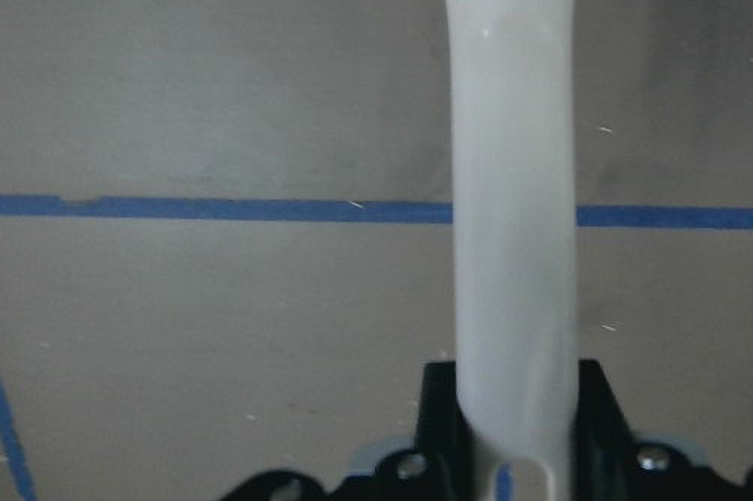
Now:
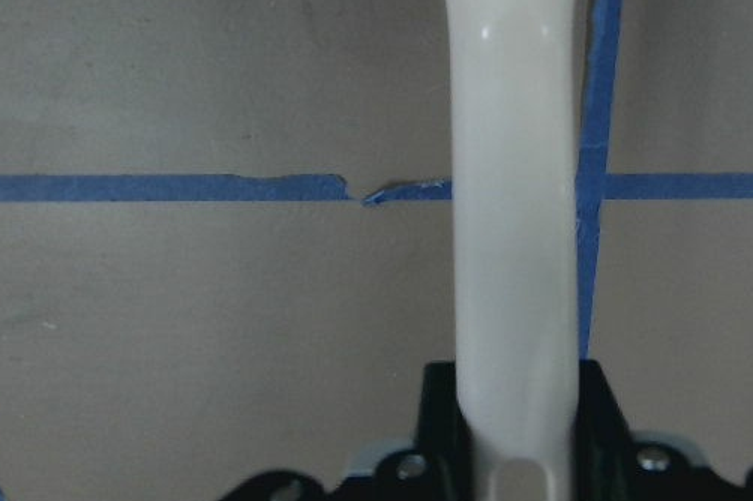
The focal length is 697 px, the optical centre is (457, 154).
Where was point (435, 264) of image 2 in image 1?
out of view
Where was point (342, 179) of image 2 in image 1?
out of view
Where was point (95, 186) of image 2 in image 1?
[692, 218]
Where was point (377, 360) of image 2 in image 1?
out of view
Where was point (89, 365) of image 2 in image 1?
[628, 364]
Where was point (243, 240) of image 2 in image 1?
out of view
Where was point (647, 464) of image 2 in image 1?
on the gripper
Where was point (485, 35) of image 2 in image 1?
moved
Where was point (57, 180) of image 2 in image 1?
[662, 213]
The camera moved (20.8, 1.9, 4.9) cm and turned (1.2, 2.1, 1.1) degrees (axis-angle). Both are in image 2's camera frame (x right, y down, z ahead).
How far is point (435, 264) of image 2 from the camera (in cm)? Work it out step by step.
Match in image 1: out of view, so can't triangulate
Depth by eye ≈ 25.0 cm
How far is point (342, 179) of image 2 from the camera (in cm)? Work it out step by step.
Match in image 1: out of view, so can't triangulate
Depth by eye ≈ 23.6 cm
